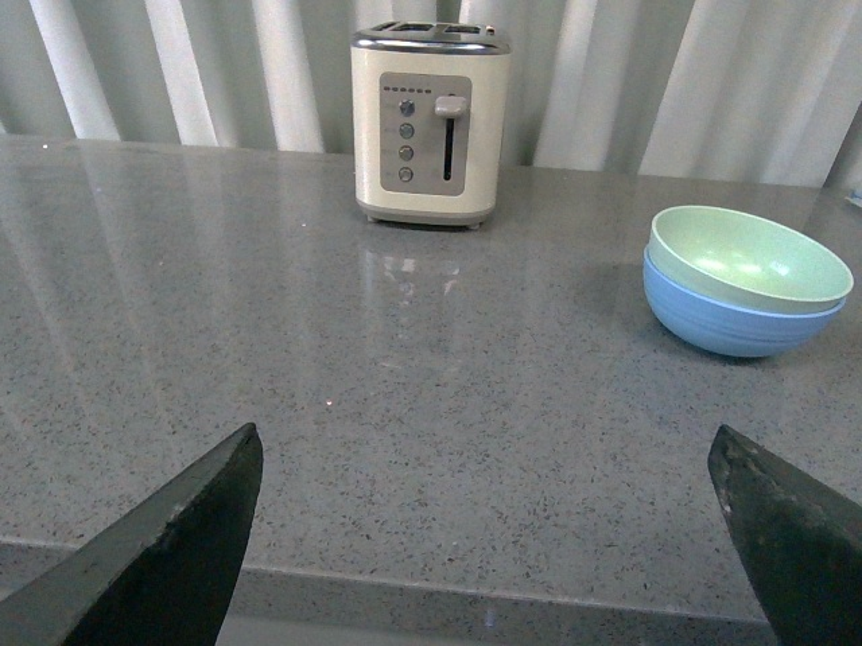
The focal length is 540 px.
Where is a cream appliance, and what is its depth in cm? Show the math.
Position in the image: (428, 80)
Endpoints: (354, 120), (502, 126)
Size in pixels = sqrt((502 - 354)**2 + (126 - 120)**2) = 148 px
Actual size ~ 14.2 cm
Depth = focal length * actual size / size in pixels = 540 * 14.2 / 148 = 51.8 cm
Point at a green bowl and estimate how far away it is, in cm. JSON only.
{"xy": [741, 259], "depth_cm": 43.9}
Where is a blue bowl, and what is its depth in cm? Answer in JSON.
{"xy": [722, 329], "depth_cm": 36.0}
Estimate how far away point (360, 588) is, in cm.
23.6
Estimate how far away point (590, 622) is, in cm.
23.0
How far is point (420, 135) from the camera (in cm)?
50.7
